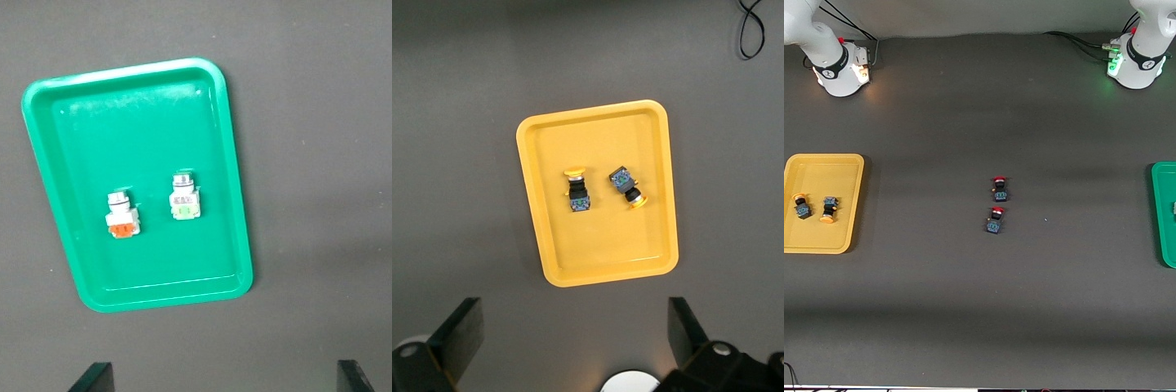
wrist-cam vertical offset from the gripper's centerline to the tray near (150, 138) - up: 170 mm
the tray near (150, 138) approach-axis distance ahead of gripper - 376 mm
